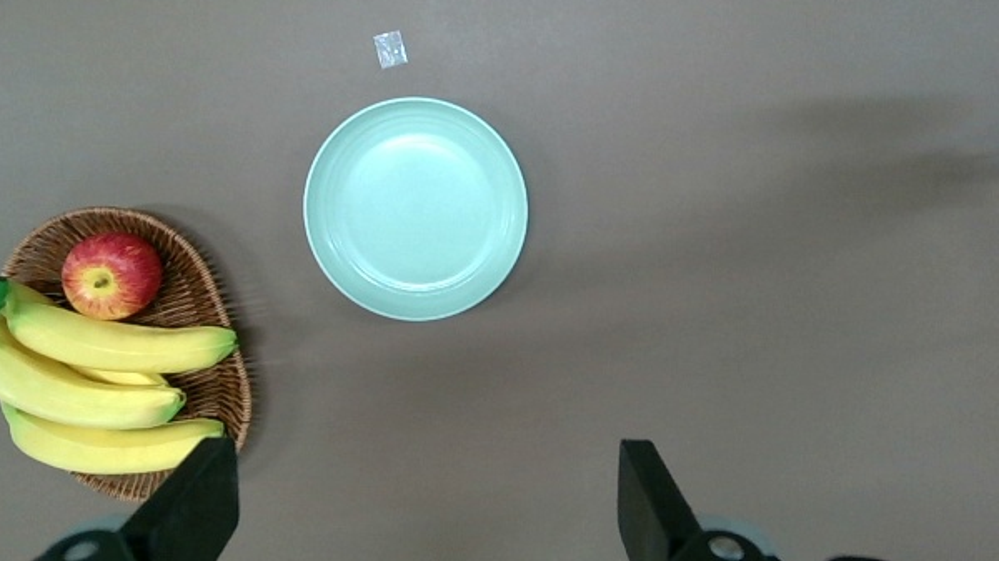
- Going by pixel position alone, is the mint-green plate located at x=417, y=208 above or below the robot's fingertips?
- Above.
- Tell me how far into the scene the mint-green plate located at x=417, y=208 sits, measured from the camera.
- About 0.585 metres.
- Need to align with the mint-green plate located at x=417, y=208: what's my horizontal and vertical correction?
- 0.040 metres left, 0.025 metres up.
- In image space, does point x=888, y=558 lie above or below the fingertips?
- Below.
